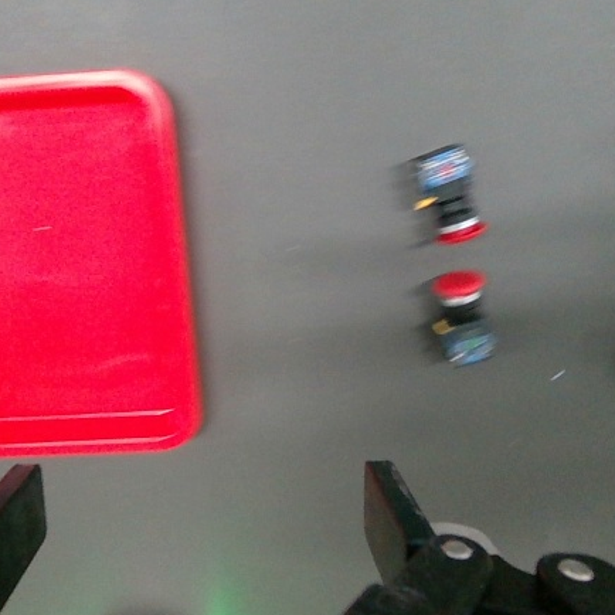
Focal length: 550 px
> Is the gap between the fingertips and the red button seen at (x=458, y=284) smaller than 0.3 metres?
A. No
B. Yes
A
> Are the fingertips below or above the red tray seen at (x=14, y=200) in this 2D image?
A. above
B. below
B
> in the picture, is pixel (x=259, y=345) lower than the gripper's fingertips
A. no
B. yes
A
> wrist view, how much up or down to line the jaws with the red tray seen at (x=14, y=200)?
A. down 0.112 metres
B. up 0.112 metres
B
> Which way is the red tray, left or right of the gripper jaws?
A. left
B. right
A
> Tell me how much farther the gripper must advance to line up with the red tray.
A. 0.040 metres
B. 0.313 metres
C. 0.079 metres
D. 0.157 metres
B
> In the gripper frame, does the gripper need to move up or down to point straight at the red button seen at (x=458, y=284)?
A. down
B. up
B
